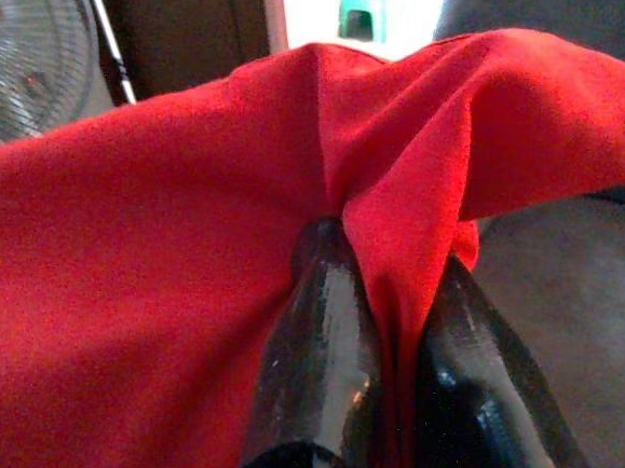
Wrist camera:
Input: Judging by depth only, is the spot at pixel (82, 258) nearer to the viewer than the spot at pixel (537, 176)?
Output: No
Input: What's the distance from my viewpoint to the spot at pixel (528, 118), in cm? Just the number.
Output: 6
Input: Judging from the image, how far is the spot at pixel (528, 118) from the spot at pixel (211, 162), in cm? Just the number.
Output: 6
Input: The spot at pixel (417, 96) or the spot at pixel (211, 162), which one's closer?
Output: spot at pixel (417, 96)
